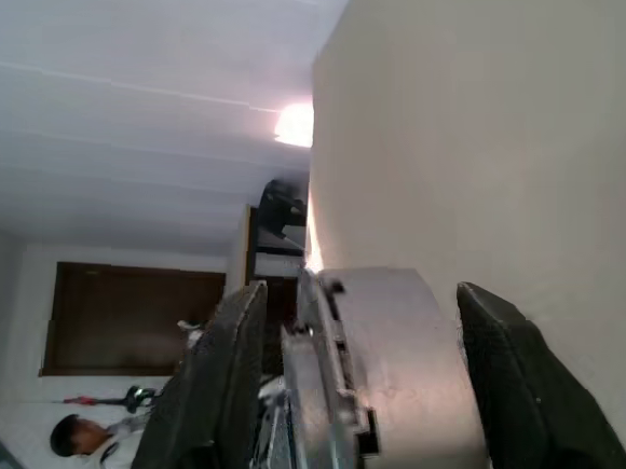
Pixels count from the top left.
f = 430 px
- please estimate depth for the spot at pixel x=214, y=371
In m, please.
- approximately 0.071 meters
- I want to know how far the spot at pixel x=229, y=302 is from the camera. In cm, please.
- approximately 9.5 centimeters
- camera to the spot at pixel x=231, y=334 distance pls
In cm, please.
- approximately 8.0 centimeters
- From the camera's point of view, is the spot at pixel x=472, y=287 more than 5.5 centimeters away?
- yes
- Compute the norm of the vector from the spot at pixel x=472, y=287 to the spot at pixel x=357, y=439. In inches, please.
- approximately 1.8 inches
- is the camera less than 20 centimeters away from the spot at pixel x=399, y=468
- yes
